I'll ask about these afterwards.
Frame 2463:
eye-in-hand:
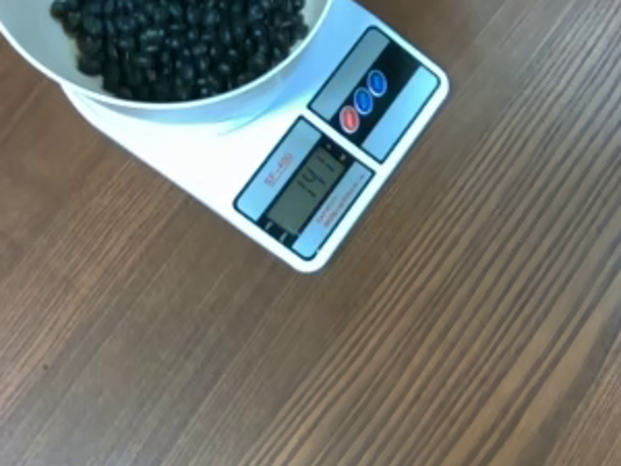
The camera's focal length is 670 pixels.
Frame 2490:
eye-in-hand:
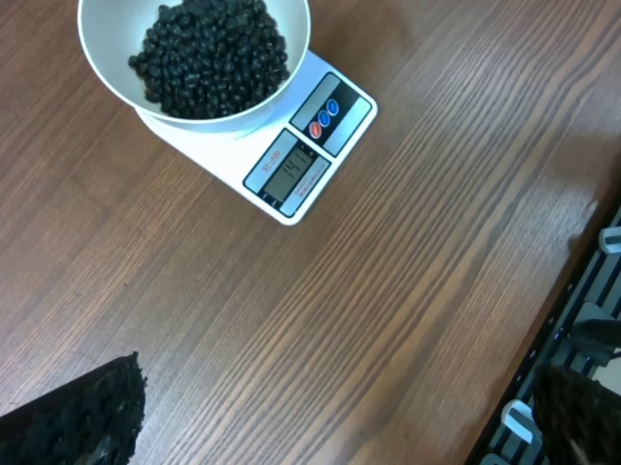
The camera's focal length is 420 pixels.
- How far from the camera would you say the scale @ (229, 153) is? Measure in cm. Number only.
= 39
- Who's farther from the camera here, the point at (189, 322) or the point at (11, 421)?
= point at (189, 322)
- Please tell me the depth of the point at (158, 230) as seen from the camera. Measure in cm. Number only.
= 40
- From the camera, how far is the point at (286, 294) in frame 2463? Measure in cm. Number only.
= 40
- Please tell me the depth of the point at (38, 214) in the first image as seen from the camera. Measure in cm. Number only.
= 41
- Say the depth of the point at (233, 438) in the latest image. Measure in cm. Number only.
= 38
